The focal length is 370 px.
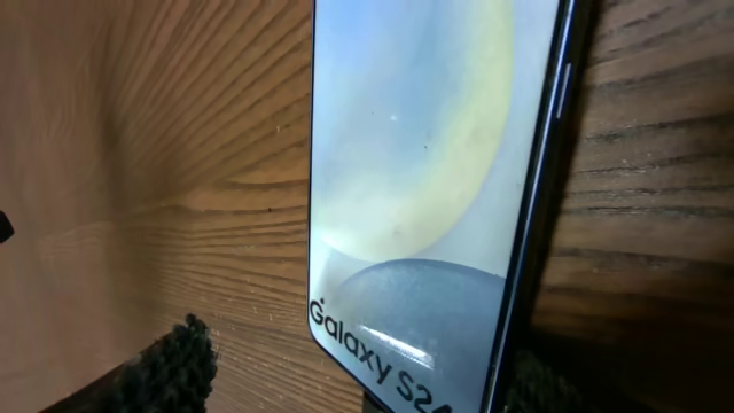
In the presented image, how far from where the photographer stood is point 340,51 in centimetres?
10.7

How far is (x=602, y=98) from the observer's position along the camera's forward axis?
0.07m

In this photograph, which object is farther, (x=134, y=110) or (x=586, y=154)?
(x=134, y=110)

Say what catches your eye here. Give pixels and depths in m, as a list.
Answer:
- phone (424,173): 0.093 m

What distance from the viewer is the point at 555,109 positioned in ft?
0.24

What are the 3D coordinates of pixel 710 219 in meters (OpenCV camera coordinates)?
(0.064, 0.003, 0.068)

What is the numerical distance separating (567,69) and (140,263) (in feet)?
1.01

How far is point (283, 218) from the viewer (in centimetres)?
15.2

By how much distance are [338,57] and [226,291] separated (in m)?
0.14

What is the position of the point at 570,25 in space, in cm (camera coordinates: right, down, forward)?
(3.9, -3.4, 7.0)

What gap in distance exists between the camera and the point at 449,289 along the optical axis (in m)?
0.09

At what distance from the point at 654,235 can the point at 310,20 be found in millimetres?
113

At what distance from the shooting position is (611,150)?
76mm

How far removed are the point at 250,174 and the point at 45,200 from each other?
0.51 m

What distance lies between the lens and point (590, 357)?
8.5cm

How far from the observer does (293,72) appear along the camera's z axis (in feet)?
0.44

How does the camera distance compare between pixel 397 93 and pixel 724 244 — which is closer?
pixel 724 244

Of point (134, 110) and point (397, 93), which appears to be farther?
point (134, 110)
